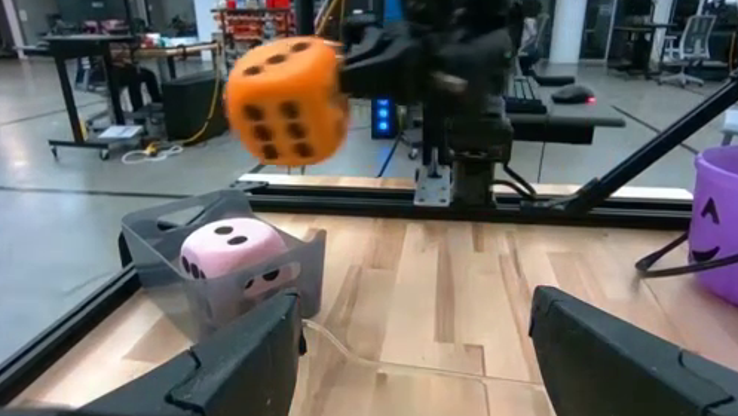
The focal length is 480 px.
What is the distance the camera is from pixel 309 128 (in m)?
0.374

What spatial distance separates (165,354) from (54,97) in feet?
20.402

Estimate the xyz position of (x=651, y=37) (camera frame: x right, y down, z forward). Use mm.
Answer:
(2733, -1644, 4635)

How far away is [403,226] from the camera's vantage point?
657 millimetres

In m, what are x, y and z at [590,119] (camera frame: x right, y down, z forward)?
(0.479, -0.190, 1.036)

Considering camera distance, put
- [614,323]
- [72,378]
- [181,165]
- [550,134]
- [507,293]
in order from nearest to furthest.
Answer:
[614,323]
[72,378]
[507,293]
[550,134]
[181,165]

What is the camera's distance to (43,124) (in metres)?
4.921

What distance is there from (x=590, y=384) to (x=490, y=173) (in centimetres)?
60.1

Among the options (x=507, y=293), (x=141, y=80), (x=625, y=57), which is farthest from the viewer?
(x=625, y=57)

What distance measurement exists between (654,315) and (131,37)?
162.73 inches

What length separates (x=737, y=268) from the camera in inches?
17.33

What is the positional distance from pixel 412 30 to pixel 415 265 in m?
0.262

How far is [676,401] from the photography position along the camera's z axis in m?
0.060

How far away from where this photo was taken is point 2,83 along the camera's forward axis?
5708 millimetres

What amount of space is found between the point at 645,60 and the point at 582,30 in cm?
66.9

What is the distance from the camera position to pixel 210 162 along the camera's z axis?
3.813m

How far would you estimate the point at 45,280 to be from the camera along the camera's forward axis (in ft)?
7.296

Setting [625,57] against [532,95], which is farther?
[625,57]

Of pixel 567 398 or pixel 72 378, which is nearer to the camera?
pixel 567 398

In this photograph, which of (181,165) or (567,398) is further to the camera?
(181,165)

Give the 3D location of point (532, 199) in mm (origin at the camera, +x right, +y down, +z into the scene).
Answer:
(231, -11, 677)

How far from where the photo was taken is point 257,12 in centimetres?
440.5

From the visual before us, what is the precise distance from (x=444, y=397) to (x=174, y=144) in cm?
423.8
